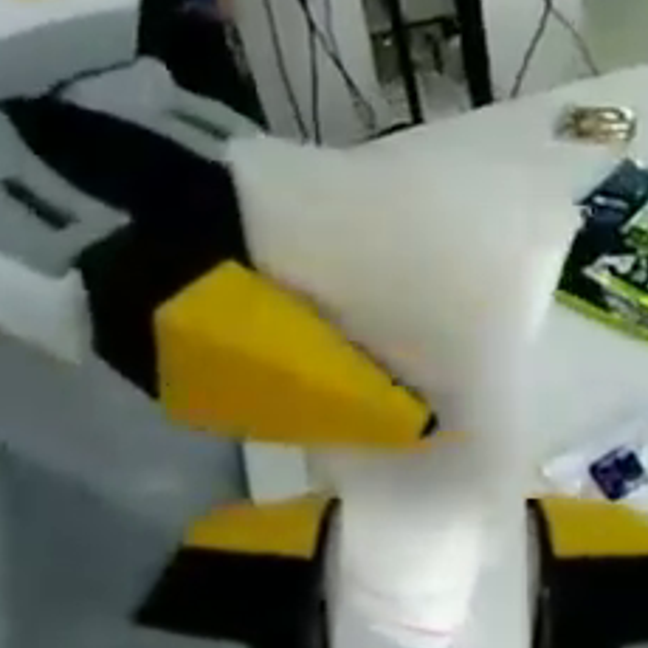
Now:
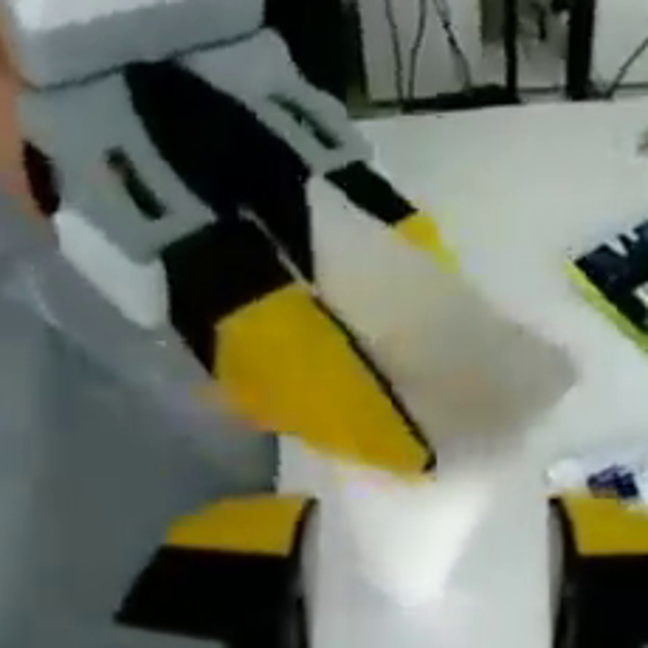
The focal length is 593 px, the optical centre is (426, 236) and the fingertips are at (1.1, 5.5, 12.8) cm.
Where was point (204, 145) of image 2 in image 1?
[106, 161]
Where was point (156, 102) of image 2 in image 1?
[46, 133]
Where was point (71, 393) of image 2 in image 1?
[23, 499]
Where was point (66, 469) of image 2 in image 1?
[32, 577]
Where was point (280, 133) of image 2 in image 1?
[187, 144]
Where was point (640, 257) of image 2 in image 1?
[582, 237]
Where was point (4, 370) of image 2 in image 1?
out of view
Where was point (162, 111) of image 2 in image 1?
[54, 139]
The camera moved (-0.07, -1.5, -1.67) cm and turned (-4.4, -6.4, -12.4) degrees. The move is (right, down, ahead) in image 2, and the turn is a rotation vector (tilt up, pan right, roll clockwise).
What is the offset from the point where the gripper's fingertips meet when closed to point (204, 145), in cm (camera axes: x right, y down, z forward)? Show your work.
In image 1: (106, 161)
Lens distortion: too large to triangulate
Depth ≈ 15.9 cm
Right of the camera ≈ -6.3 cm
Down from the camera ≈ -2.6 cm
From the fingertips = (right, down, depth) - fingertips = (-6.3, -2.6, 15.9) - (1.1, 5.5, 12.8) = (-7.4, -8.1, 3.1) cm
Between the fingers? no
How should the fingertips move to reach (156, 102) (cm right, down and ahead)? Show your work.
In image 1: (46, 133)
Lens distortion: too large to triangulate
Depth ≈ 15.1 cm
Right of the camera ≈ -7.6 cm
Down from the camera ≈ -3.7 cm
From the fingertips = (right, down, depth) - fingertips = (-7.6, -3.7, 15.1) - (1.1, 5.5, 12.8) = (-8.7, -9.2, 2.3) cm
Between the fingers? no
